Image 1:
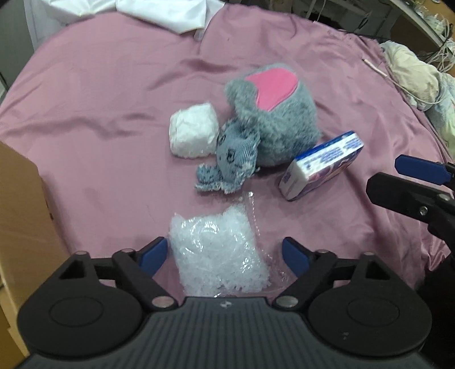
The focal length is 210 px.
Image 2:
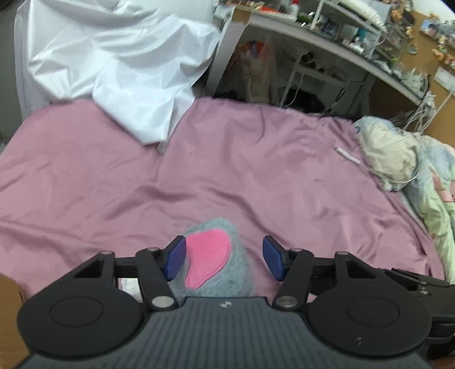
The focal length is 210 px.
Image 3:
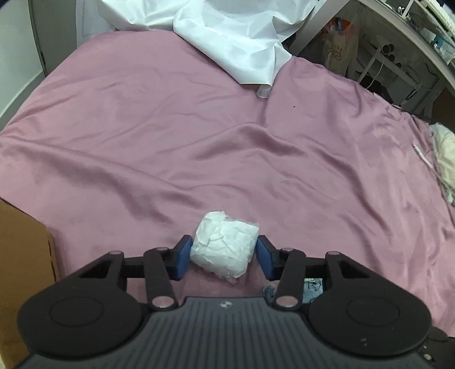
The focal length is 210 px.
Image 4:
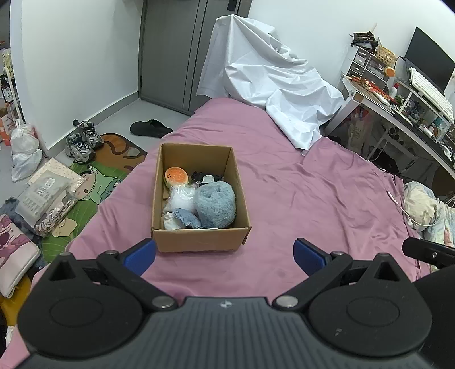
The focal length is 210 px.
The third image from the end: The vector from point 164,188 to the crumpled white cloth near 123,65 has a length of 40.5 centimeters.
